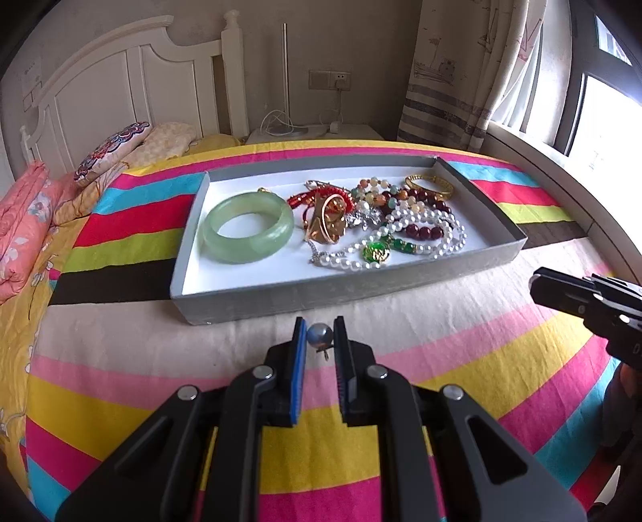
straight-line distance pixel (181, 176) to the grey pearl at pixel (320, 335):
12.3 inches.
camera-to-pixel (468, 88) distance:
20.5 inches.
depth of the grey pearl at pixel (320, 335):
4.8 inches.
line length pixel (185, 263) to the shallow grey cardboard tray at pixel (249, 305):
2.3 inches.
